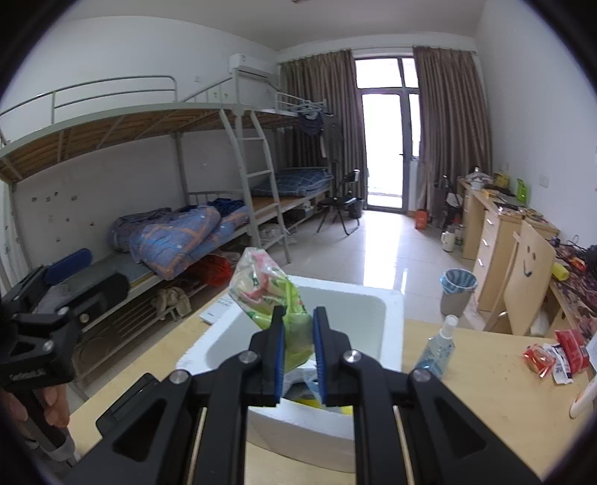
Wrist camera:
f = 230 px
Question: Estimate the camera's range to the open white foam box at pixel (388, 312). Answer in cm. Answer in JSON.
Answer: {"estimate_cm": 21.0}

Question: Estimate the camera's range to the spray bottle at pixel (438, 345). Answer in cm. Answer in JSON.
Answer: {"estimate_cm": 23.6}

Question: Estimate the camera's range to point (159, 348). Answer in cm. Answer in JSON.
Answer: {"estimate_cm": 37.1}

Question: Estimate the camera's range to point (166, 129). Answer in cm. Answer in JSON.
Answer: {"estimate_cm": 168.1}

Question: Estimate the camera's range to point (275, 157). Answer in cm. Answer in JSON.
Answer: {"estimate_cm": 362.8}

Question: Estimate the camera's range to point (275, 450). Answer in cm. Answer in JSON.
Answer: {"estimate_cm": 19.8}

